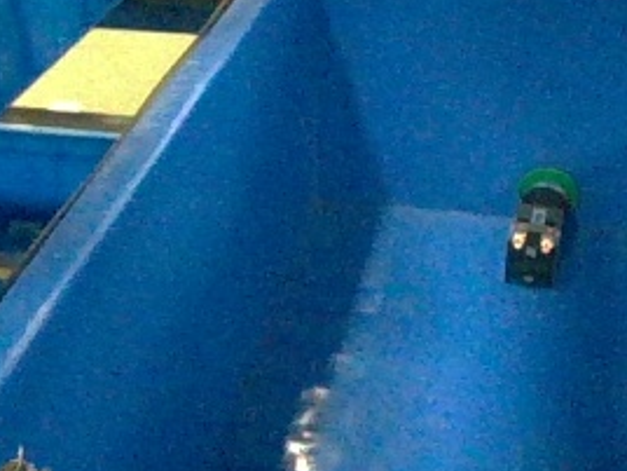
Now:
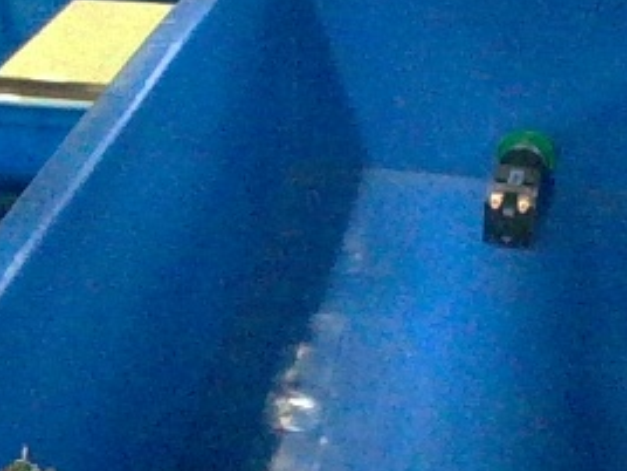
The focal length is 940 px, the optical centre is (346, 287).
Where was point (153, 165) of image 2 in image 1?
[174, 207]
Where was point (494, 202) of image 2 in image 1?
[517, 242]
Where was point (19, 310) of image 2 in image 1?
[39, 362]
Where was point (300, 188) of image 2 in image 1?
[319, 224]
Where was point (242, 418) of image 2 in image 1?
[260, 462]
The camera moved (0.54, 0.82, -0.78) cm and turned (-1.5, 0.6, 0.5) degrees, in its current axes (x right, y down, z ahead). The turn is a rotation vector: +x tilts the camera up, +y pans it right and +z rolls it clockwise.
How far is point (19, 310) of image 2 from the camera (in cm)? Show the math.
In image 1: (39, 362)
Lens distortion: small
Corrected for the turn = (39, 362) rotated by (1.5, -0.6, -0.5) degrees = (29, 340)
Parallax in y = 340 − 310 = 30 px
Pixels from centre = 340 − 287 = 53 px
Depth = (focal length × move down − pixels from centre × move ahead) ÷ parallax = (940 × 0.82 − 53 × (-0.78)) ÷ 30 = (770.8 − (-41.34)) ÷ 30 = 812.14 ÷ 30 = 27.1 cm
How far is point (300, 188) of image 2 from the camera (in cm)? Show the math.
In image 1: (319, 224)
Lens distortion: small
Corrected for the turn = (319, 224) rotated by (1.5, -0.6, -0.5) degrees = (308, 199)
Parallax in y = 199 − 188 = 11 px
Pixels from centre = 199 − 287 = -88 px
Depth = (focal length × move down − pixels from centre × move ahead) ÷ parallax = (940 × 0.82 − (-88) × (-0.78)) ÷ 11 = (770.8 − 68.64) ÷ 11 = 702.16 ÷ 11 = 63.8 cm
